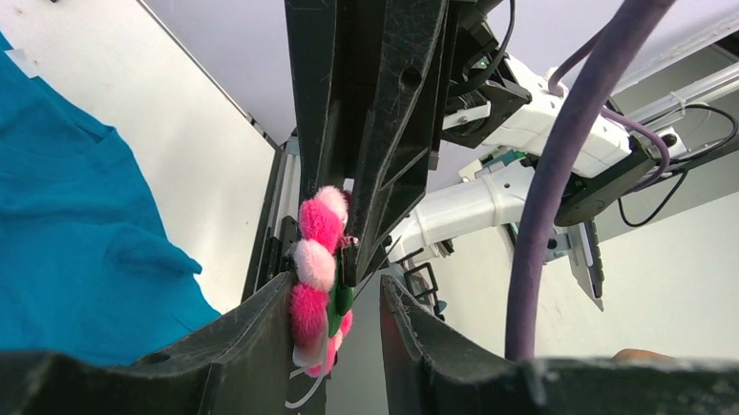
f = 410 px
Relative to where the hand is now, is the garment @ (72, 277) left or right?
Left.
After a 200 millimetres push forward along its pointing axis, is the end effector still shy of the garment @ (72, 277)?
No.
